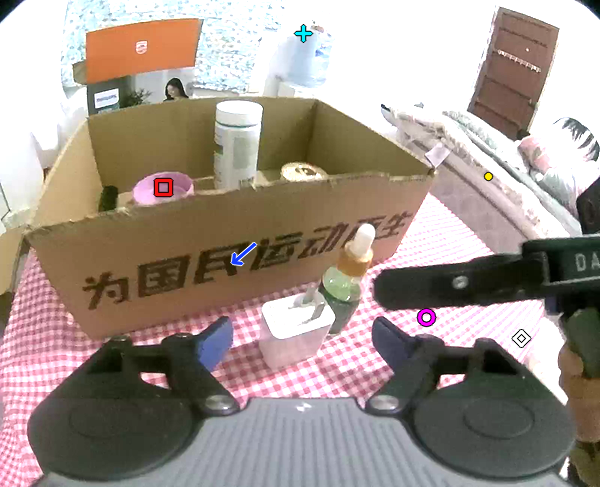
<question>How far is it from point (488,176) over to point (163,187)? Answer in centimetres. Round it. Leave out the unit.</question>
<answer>66</answer>
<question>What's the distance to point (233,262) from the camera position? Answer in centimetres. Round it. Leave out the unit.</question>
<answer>18</answer>
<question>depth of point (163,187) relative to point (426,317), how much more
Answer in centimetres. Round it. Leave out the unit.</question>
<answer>5</answer>
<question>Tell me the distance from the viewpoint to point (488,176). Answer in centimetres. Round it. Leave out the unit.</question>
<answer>53</answer>
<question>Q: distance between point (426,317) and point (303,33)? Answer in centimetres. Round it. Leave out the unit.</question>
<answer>173</answer>
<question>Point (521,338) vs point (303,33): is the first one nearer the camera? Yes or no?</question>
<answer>Yes</answer>
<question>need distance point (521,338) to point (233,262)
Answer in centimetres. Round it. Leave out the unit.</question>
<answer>32</answer>
